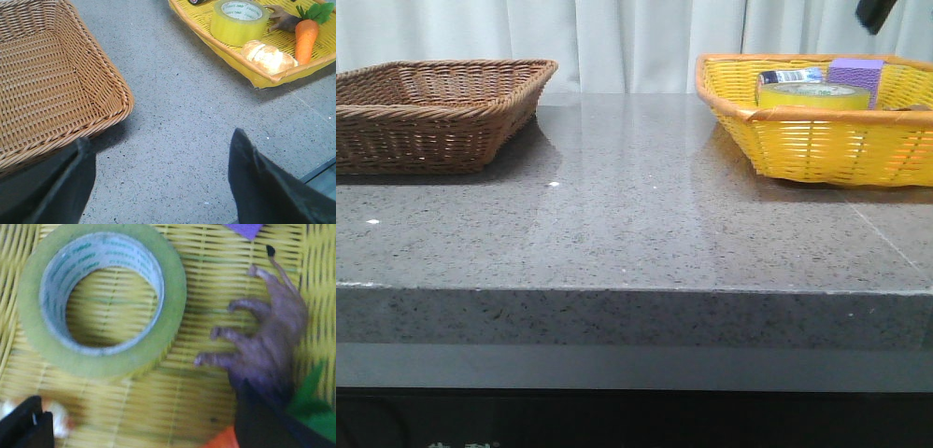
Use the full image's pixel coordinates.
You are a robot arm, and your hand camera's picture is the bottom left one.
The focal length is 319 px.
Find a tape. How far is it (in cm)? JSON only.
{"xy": [176, 305], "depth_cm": 20.3}
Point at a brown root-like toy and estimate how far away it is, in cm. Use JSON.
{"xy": [267, 337], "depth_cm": 21.4}
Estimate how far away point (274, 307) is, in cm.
22.3
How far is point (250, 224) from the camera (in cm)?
23.9
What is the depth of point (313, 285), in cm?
23.5
